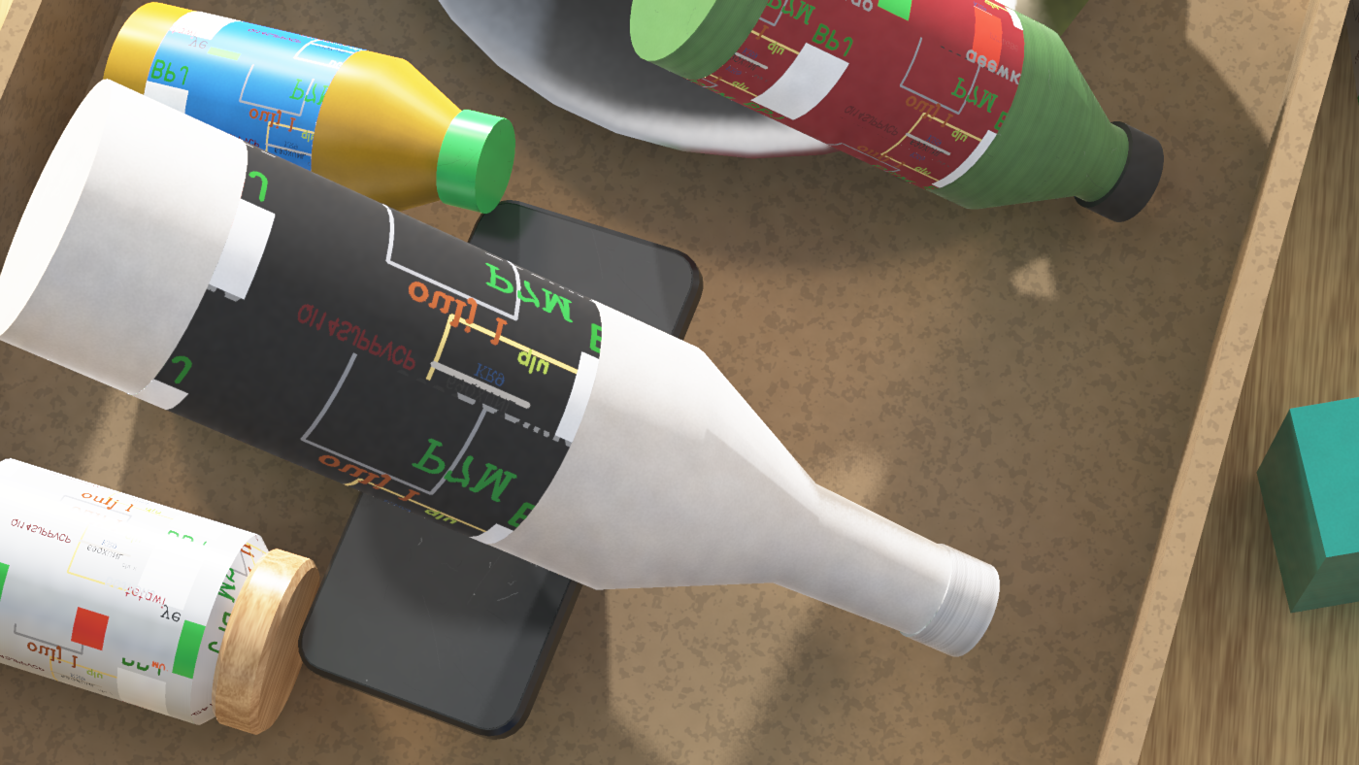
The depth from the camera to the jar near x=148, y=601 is 96.2 cm.
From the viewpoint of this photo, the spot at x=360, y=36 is 108.7 cm away.
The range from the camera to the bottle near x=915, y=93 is 97.3 cm.
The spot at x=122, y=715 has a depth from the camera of 101.2 cm.
